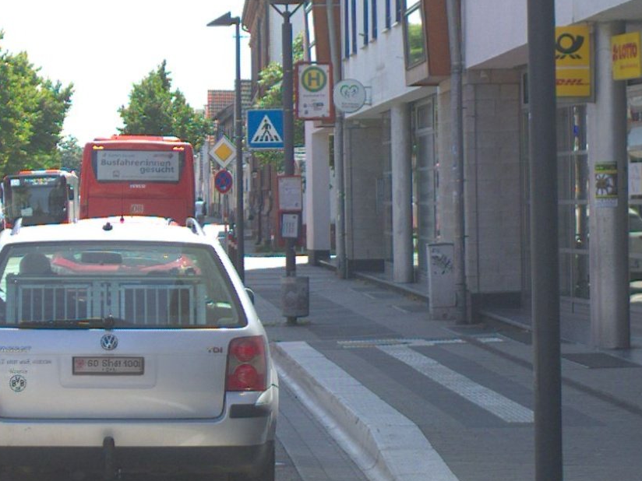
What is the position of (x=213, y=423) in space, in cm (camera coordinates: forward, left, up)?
(1260, 50, -86)

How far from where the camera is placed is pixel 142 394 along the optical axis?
12520 millimetres

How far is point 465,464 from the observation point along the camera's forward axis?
50.6 ft

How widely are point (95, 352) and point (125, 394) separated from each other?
0.79 ft

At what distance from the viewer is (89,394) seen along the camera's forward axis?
1251 cm

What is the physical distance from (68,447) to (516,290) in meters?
21.4

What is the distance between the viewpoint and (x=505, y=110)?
110 feet

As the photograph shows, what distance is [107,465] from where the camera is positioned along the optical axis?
12.5 meters

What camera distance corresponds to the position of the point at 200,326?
512 inches

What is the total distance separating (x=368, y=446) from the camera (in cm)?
1761

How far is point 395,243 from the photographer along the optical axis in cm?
5355

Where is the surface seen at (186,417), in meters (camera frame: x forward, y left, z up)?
(12.58, 0.63, -0.83)

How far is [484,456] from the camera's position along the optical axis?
15722 millimetres

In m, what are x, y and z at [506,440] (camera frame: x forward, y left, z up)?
(16.32, -1.12, -1.20)

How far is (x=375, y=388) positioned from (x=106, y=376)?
822cm
